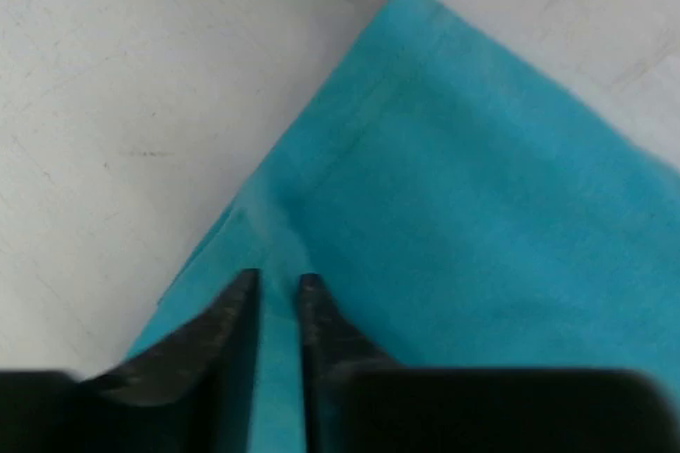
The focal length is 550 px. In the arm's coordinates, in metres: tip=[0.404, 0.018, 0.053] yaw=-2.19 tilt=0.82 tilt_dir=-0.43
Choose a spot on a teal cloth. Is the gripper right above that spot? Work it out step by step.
Teal cloth: at (479, 221)
Spot straight below the gripper: (303, 265)
Offset right in the image ~ 0.055 m
Offset up in the image ~ 0.016 m
Image right, in the arm's axes = (cos(yaw), sin(yaw)) = (cos(-2.19), sin(-2.19)) = (-0.580, -0.814)
Image up, in the arm's axes = (-sin(yaw), cos(yaw)) = (0.814, -0.580)
Move = offset right * image right + offset up * image up = 0.055 * (-0.580, -0.814) + 0.016 * (0.814, -0.580) = (-0.019, -0.054) m
Target = tip + move = (0.404, 0.018) + (-0.019, -0.054) = (0.385, -0.036) m
Length of the move = sqrt((-0.019)**2 + (-0.054)**2) = 0.057 m
Lined up (within 0.02 m)? 0.057 >= 0.02, so no
